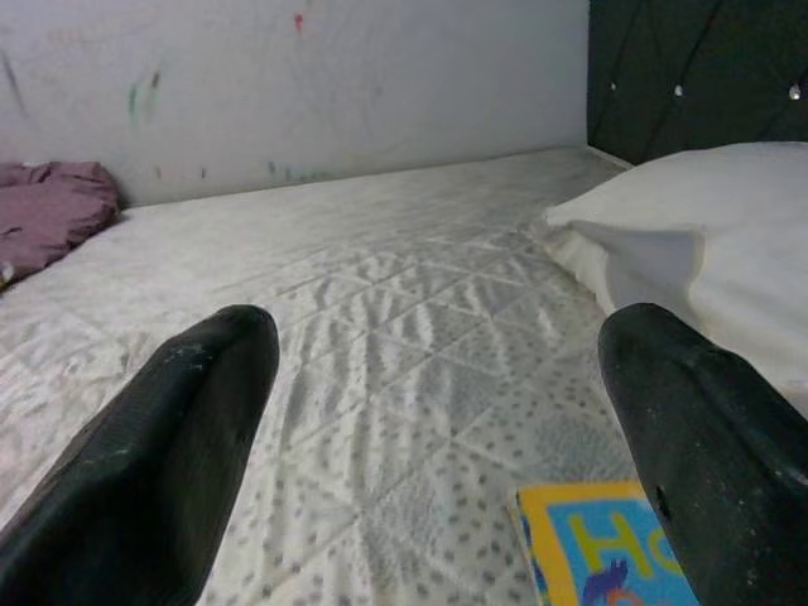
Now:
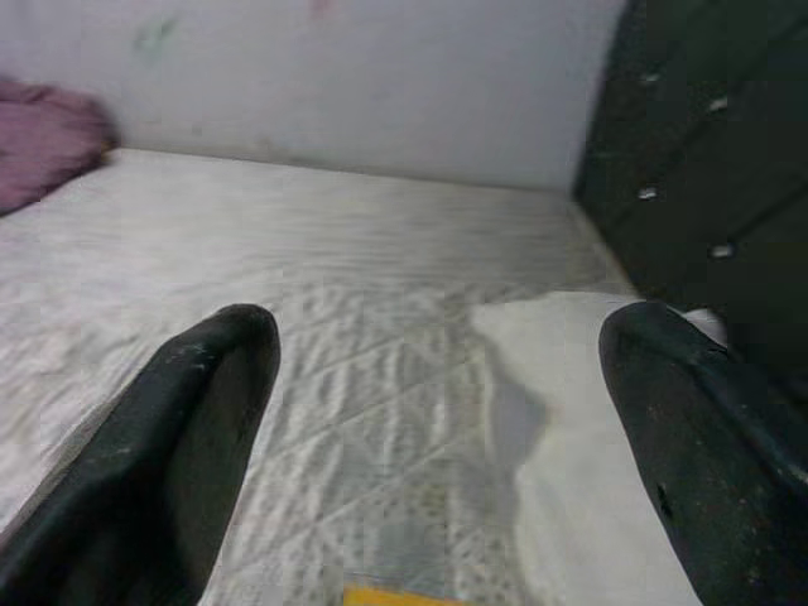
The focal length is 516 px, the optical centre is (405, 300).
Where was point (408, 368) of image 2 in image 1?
[491, 294]
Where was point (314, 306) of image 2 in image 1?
[369, 271]
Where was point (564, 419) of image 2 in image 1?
[717, 230]
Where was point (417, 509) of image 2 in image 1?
[564, 403]
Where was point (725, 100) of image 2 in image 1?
out of view
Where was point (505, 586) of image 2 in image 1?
hidden
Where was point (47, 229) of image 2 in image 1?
[75, 275]
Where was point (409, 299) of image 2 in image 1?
[466, 246]
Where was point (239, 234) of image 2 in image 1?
[269, 238]
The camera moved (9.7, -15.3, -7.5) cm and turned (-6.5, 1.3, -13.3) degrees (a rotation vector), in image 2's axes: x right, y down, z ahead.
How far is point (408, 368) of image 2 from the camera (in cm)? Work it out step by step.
Same point in image 1: (491, 294)
Lens distortion: small
Corrected for the turn = (491, 294) rotated by (6.5, -1.3, 13.3) degrees = (485, 255)
Disparity in y = 255 - 368 = -113 px
Pixels from centre = 255 - 300 = -45 px
Depth = (focal length * move down - pixels from centre * move ahead) / disparity = (516 * (-15.3) - (-45) * (-7.5)) / (-113) = (-7894.8 - 337.5) / (-113) = -8232.3 / (-113) = 72.9 cm
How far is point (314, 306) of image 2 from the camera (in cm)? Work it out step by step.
Same point in image 1: (369, 271)
Lens distortion: small
Corrected for the turn = (369, 271) rotated by (6.5, -1.3, 13.3) degrees = (371, 203)
Disparity in y = 203 - 306 = -103 px
Pixels from centre = 203 - 300 = -97 px
Depth = (focal length * move down - pixels from centre * move ahead) / disparity = (516 * (-15.3) - (-97) * (-7.5)) / (-103) = (-7894.8 - 727.5) / (-103) = -8622.3 / (-103) = 83.7 cm
